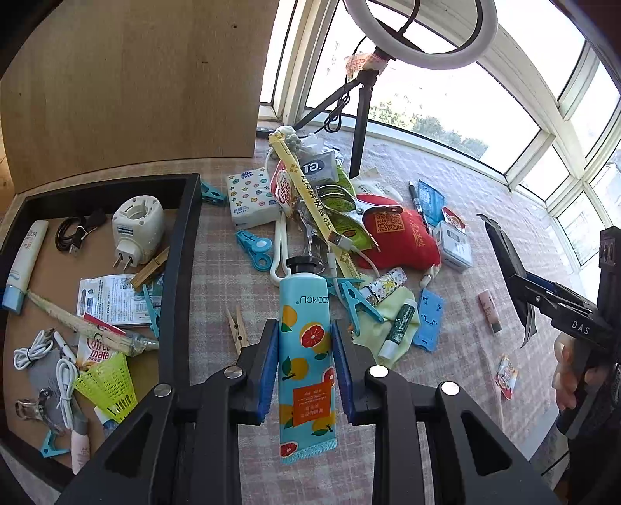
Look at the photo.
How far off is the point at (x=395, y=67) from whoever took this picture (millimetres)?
378 mm

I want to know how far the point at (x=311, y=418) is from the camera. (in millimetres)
95 mm

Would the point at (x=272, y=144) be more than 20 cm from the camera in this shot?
yes

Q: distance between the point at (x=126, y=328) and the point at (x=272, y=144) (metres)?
0.282 m

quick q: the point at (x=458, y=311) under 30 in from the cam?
yes

